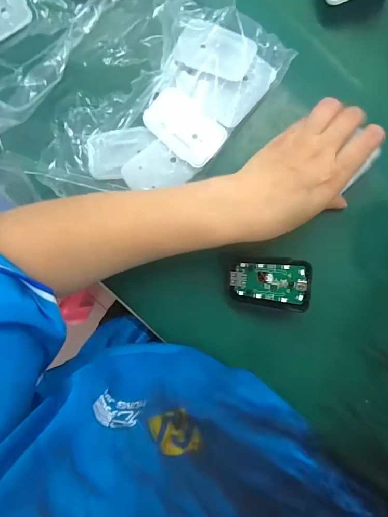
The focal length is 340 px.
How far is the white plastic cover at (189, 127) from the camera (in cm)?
30.5
